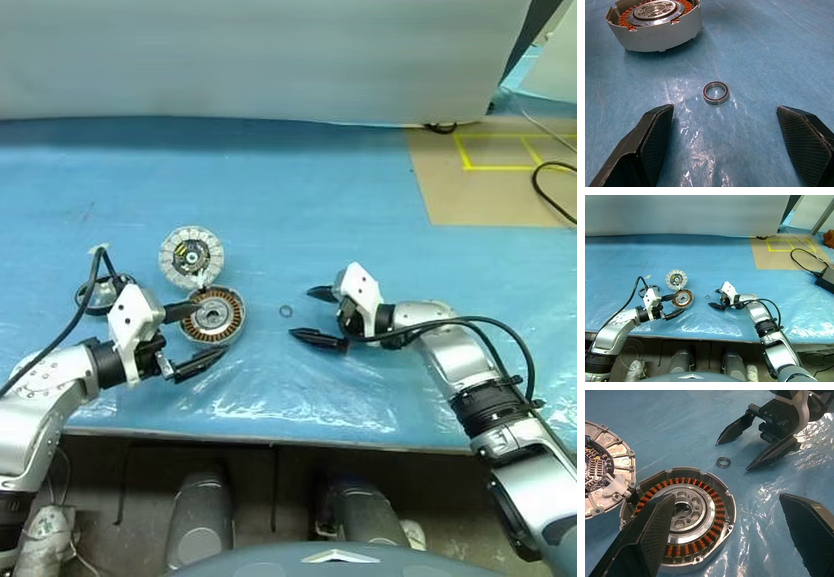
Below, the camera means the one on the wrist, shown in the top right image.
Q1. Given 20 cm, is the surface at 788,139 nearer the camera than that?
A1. Yes.

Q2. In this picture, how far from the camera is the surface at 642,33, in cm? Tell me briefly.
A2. From the lens, the surface at 642,33 is about 12.7 cm away.

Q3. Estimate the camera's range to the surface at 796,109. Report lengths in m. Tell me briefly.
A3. From the lens, the surface at 796,109 is about 0.087 m away.

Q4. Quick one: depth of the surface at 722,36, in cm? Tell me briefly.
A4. Seen from the camera, the surface at 722,36 lies at a depth of 16.9 cm.

